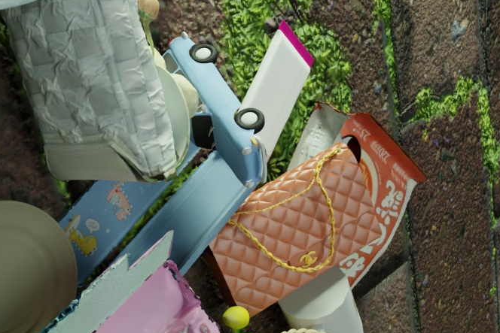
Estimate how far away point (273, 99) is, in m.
0.702
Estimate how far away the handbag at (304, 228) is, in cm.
68.7
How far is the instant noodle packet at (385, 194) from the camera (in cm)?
78.6
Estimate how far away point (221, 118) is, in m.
0.554
